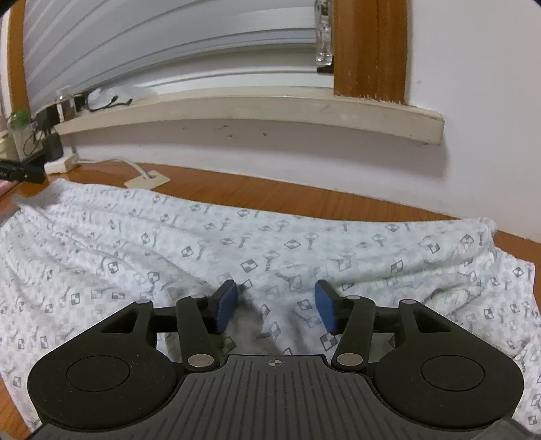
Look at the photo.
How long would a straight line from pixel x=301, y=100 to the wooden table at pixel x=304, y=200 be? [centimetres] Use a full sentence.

The direct distance between pixel x=301, y=100 and the wooden table at pixel x=304, y=200 works out to 10.6 cm.

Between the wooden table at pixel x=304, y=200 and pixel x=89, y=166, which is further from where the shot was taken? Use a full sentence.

When pixel x=89, y=166 and the wooden table at pixel x=304, y=200 are compared by camera distance, the farther is pixel x=89, y=166.

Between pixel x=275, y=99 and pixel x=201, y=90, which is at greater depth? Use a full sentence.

As for pixel x=275, y=99 and pixel x=201, y=90, the farther away is pixel x=201, y=90.

